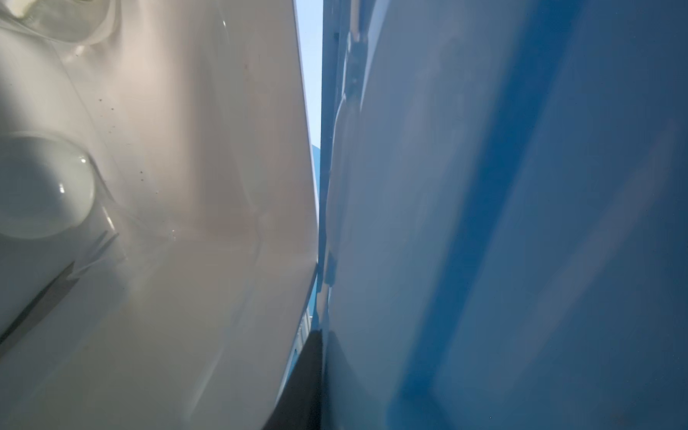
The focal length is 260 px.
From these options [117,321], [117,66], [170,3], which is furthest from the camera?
[117,321]

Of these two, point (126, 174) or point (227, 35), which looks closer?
point (227, 35)

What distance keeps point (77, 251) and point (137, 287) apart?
0.065 m

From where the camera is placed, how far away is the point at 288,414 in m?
0.063

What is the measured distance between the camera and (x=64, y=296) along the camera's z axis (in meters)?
0.204

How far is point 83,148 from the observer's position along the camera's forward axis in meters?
0.205

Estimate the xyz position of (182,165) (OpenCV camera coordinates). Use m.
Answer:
(-0.156, -0.046, 0.246)

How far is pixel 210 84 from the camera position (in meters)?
0.204

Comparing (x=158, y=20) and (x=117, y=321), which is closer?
(x=158, y=20)

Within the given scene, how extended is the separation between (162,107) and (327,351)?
242 mm

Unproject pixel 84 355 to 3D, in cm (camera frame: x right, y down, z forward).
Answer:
(-20.8, 10.5, 21.5)

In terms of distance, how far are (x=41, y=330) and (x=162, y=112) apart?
17.4 centimetres

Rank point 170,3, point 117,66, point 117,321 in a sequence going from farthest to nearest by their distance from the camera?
point 117,321 > point 117,66 > point 170,3

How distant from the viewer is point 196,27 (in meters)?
0.183

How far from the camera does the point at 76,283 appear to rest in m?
0.211

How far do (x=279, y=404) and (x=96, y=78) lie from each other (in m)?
0.273

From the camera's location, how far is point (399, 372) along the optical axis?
67mm

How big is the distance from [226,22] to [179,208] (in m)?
0.180

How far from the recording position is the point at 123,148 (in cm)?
23.2

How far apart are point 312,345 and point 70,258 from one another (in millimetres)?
237

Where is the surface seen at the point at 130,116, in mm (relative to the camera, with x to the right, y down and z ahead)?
(-189, -82, 223)

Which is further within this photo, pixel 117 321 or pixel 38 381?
pixel 117 321

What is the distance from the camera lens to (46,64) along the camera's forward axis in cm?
17.5
